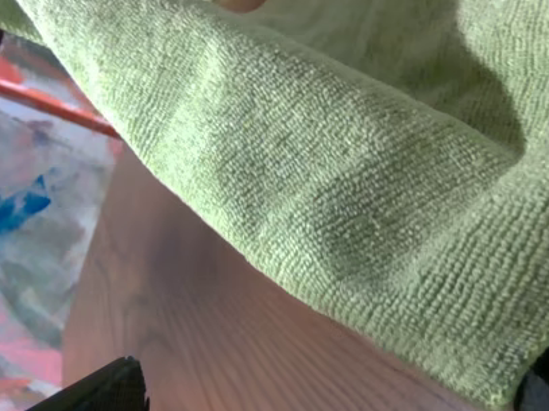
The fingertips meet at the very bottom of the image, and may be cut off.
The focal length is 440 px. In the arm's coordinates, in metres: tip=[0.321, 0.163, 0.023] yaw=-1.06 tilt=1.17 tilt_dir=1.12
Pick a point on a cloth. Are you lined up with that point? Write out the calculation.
Cloth: pixel (439, 147)
Going straight down, the gripper lands at: (445, 400)
Error right in the picture ≈ 0.025 m
Error up in the picture ≈ 0.057 m
Picture right, in the arm's axes = (cos(yaw), sin(yaw)) = (cos(-1.06), sin(-1.06)) = (0.489, -0.872)
Picture up, in the arm's axes = (-sin(yaw), cos(yaw)) = (0.872, 0.489)
Move = error right * picture right + error up * picture up = 0.025 * (0.489, -0.872) + 0.057 * (0.872, 0.489) = (0.062, 0.006) m
New position = tip + move = (0.321, 0.163) + (0.062, 0.006) = (0.383, 0.169) m
Length of the move = sqrt(0.062^2 + 0.006^2) = 0.062 m
Lined up (within 0.02 m)? 0.062 >= 0.02, so no
